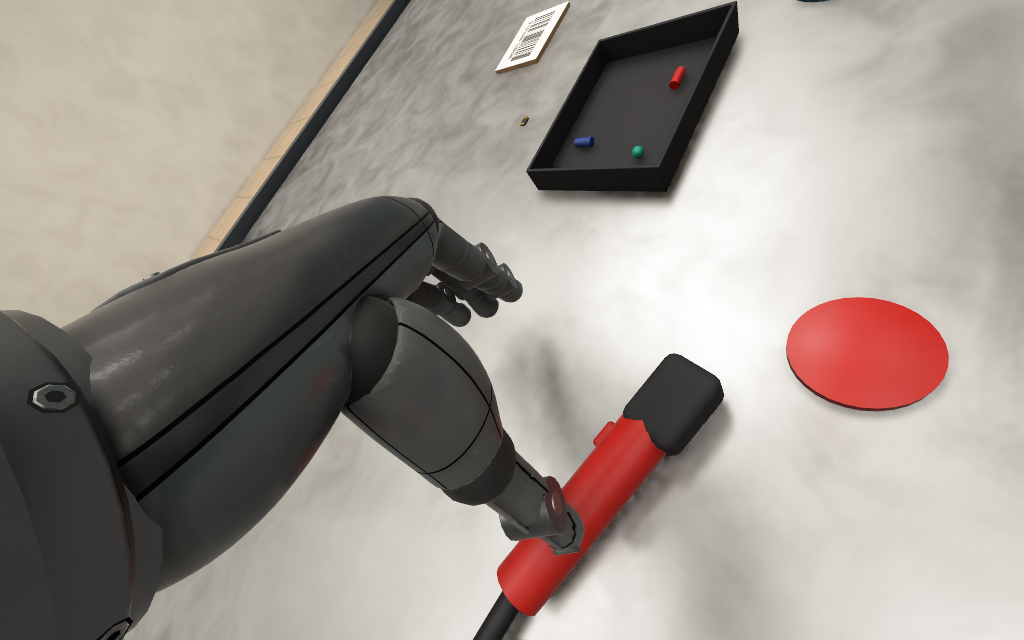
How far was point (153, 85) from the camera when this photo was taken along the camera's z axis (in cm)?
396.4

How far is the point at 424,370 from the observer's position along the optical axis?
0.289 ft

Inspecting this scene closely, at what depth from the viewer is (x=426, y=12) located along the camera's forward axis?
813 millimetres

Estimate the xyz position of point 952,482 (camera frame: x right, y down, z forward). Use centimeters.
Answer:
(16.8, 6.2, 14.1)

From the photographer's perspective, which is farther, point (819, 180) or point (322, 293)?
point (819, 180)

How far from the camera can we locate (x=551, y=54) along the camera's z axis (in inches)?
17.51

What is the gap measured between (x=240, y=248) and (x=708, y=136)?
30.3cm

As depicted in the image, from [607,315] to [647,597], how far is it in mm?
154

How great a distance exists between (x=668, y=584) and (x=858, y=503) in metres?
0.086

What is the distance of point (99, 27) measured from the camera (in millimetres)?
3620

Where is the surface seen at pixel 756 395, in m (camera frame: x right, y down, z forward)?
(0.123, 0.038, 0.187)

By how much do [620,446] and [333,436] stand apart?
0.913 ft

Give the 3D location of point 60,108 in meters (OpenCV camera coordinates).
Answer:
(-4.321, -2.024, 3.554)

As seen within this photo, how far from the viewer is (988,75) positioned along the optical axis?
0.194 meters

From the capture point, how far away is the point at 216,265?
70 millimetres

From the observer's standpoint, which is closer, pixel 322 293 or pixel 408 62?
pixel 322 293

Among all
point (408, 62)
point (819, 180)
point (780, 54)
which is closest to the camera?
point (819, 180)

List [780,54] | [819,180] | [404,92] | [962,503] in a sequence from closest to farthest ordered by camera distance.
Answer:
[962,503] → [819,180] → [780,54] → [404,92]

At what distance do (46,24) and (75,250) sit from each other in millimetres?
2045

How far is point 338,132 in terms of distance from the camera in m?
0.766

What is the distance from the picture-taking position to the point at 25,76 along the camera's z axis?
3.374m

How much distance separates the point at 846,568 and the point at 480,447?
0.159 m

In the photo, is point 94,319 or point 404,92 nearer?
point 94,319
